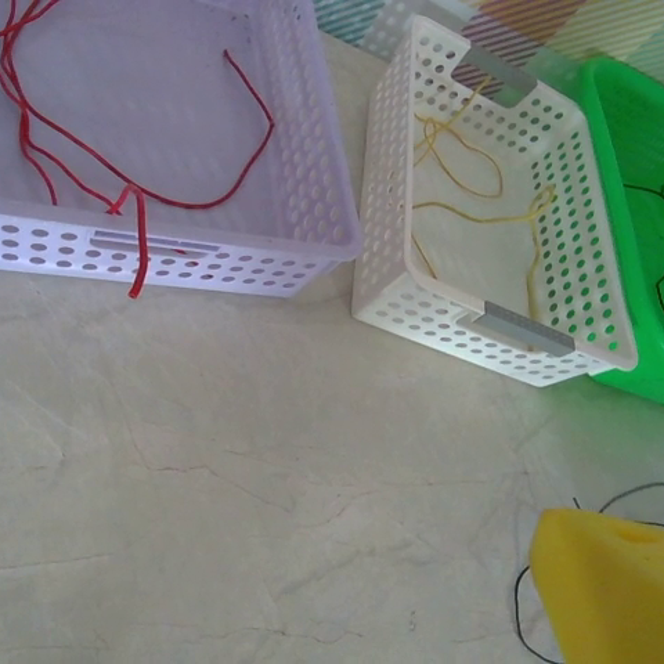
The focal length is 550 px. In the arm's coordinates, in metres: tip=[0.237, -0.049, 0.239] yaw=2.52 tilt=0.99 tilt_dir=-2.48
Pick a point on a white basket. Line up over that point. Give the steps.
White basket: at (465, 311)
Going straight down, the gripper lands at: (82, 588)
Offset right in the picture ≈ 0.218 m
Offset up in the picture ≈ 0.170 m
Picture right, in the arm's axes = (cos(yaw), sin(yaw)) = (cos(2.52), sin(2.52)) = (-0.813, 0.582)
Picture up, in the arm's axes = (-sin(yaw), cos(yaw)) = (-0.582, -0.813)
Move = offset right * picture right + offset up * picture up = 0.218 * (-0.813, 0.582) + 0.170 * (-0.582, -0.813) = (-0.276, -0.011) m
Goal = tip + move = (0.237, -0.049) + (-0.276, -0.011) = (-0.039, -0.060) m
Distance to move = sqrt((-0.276)^2 + (-0.011)^2) = 0.276 m
Lined up before the move (within 0.02 m)? 0.276 >= 0.02, so no
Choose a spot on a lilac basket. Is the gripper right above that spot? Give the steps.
Lilac basket: at (133, 75)
Going straight down, the gripper lands at: (82, 588)
Offset right in the picture ≈ -0.014 m (measured in the arm's xy plane; from this camera angle, the point appears right of the landing spot)
Offset up in the picture ≈ 0.369 m
Picture right, in the arm's axes = (cos(yaw), sin(yaw)) = (cos(2.52), sin(2.52)) = (-0.813, 0.582)
Picture up, in the arm's axes = (-sin(yaw), cos(yaw)) = (-0.582, -0.813)
Move = offset right * picture right + offset up * picture up = -0.014 * (-0.813, 0.582) + 0.369 * (-0.582, -0.813) = (-0.203, -0.308) m
Goal = tip + move = (0.237, -0.049) + (-0.203, -0.308) = (0.034, -0.357) m
Distance to move = sqrt((-0.203)^2 + (-0.308)^2) = 0.369 m
Lined up (within 0.02 m)? 0.369 >= 0.02, so no
